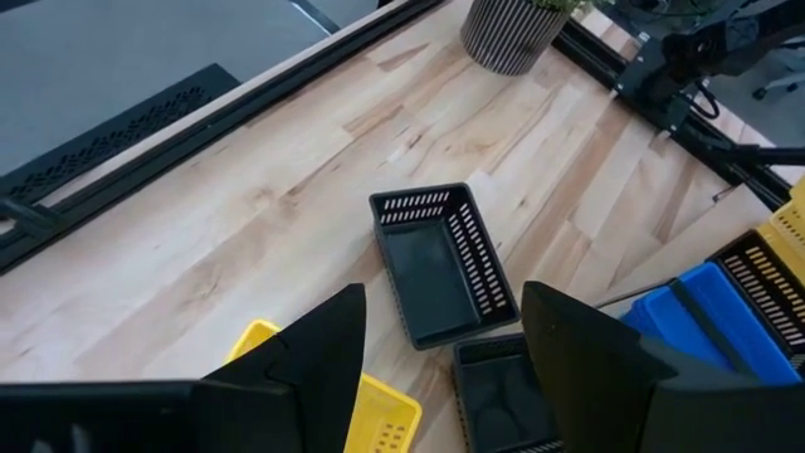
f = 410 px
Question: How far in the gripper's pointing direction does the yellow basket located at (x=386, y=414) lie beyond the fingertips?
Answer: About 18.4cm, forward only.

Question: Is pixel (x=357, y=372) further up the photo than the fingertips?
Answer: No.

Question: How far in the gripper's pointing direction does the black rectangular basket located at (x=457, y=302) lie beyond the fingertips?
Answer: About 28.8cm, forward only.

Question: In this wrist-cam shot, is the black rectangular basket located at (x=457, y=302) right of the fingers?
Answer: yes

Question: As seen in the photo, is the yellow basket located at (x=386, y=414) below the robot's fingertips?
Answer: Yes.

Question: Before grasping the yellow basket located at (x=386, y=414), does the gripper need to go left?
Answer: yes

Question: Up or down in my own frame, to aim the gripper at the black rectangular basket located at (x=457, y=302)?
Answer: The gripper should go down.

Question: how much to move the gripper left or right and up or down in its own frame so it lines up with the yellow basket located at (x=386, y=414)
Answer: Shift 2.8cm left and 21.8cm down.

